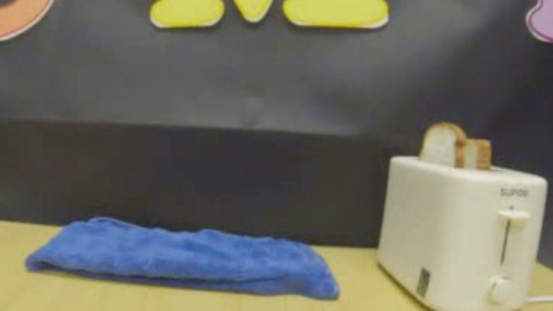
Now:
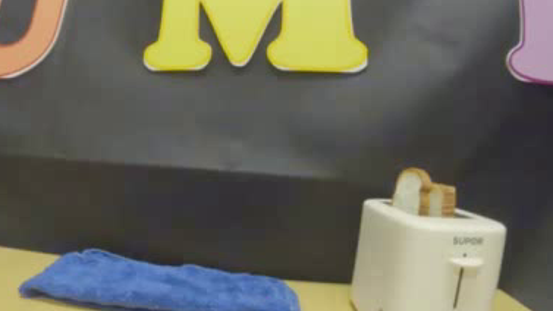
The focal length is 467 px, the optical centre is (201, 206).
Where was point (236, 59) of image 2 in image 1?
[251, 14]
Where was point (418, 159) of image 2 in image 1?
[444, 115]
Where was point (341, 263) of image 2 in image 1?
[364, 226]
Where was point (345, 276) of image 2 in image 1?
[370, 240]
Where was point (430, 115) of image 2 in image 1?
[453, 72]
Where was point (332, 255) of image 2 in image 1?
[352, 219]
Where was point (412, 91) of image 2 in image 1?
[434, 49]
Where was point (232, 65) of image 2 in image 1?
[246, 20]
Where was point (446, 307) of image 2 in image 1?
[494, 263]
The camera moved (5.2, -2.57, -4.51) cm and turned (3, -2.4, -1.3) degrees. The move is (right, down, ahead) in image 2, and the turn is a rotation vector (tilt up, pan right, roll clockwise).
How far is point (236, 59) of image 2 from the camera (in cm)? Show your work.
Same point in image 1: (251, 14)
Lens distortion: too large to triangulate
Depth by eye ≈ 70.0 cm
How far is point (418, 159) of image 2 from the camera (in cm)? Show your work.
Same point in image 1: (444, 115)
Lens distortion: too large to triangulate
Depth by eye ≈ 62.2 cm
